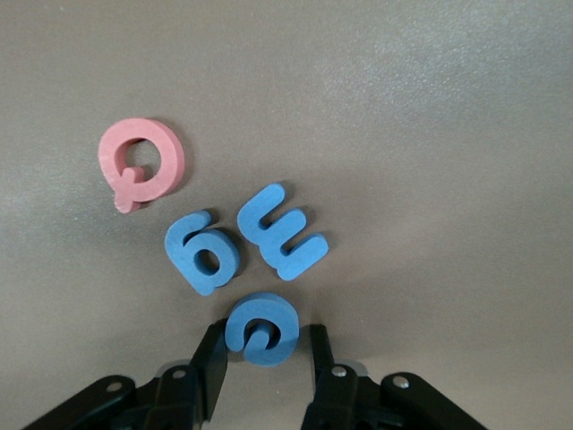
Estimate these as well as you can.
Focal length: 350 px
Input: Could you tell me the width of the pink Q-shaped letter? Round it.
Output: 3 centimetres
